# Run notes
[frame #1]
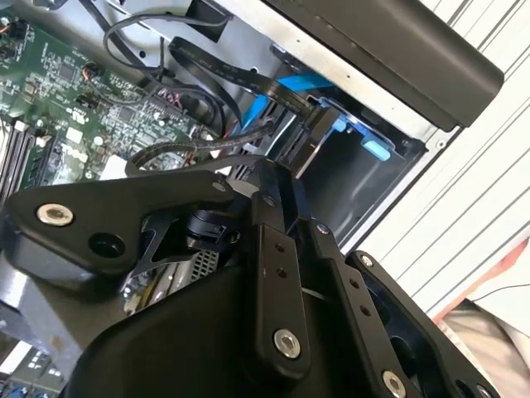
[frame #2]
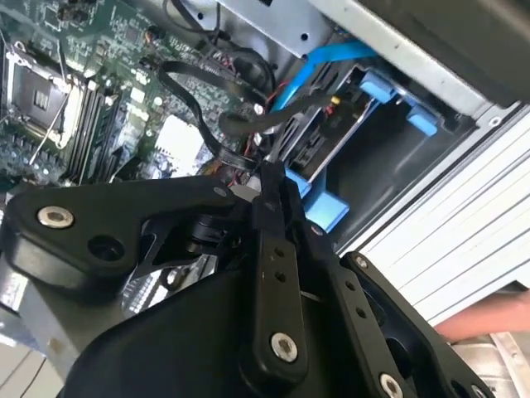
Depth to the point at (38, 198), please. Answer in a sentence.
The z-distance from the camera to the point at (38, 198) is 72 millimeters.
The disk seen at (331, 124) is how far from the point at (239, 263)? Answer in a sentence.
A straight line from the point at (239, 263) to the disk seen at (331, 124) would be 117 millimeters long.
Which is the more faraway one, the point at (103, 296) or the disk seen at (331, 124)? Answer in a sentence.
Of the two, the point at (103, 296) and the disk seen at (331, 124), the farther is the disk seen at (331, 124).
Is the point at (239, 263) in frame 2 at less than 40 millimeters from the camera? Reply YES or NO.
NO.
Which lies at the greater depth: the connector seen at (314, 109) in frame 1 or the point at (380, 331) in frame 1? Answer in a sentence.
As for the connector seen at (314, 109) in frame 1 and the point at (380, 331) in frame 1, the farther away is the connector seen at (314, 109) in frame 1.
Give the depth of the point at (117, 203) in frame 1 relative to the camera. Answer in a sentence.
The range from the camera to the point at (117, 203) in frame 1 is 81 millimeters.
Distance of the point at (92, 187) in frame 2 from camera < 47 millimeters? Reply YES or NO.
NO.
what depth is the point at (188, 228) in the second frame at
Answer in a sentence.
The point at (188, 228) in the second frame has a depth from the camera of 107 millimeters.
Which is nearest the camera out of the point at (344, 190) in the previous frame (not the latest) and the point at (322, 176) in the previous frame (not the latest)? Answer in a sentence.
Measured from the camera, the closer of the point at (344, 190) in the previous frame (not the latest) and the point at (322, 176) in the previous frame (not the latest) is the point at (344, 190) in the previous frame (not the latest).
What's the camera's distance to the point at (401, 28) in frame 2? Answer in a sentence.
From where the picture was taken, the point at (401, 28) in frame 2 is about 142 millimeters away.
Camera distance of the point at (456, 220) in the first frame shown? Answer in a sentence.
The camera sees the point at (456, 220) in the first frame shown at a depth of 382 millimeters.
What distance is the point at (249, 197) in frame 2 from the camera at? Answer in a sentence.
The point at (249, 197) in frame 2 sits 128 millimeters from the camera.
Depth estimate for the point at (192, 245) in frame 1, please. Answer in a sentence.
The depth of the point at (192, 245) in frame 1 is 108 millimeters.
